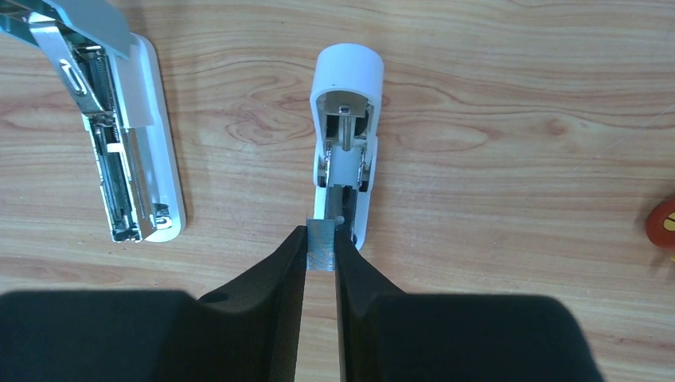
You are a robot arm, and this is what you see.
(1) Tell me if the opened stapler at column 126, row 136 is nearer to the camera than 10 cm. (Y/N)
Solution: N
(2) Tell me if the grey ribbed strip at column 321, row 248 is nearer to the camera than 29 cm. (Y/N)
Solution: Y
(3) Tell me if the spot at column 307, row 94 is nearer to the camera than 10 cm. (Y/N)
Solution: N
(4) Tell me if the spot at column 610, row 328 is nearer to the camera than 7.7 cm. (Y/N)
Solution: N
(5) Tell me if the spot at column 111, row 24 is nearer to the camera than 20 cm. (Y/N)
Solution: Y
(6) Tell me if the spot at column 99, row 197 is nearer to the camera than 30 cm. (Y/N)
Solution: Y
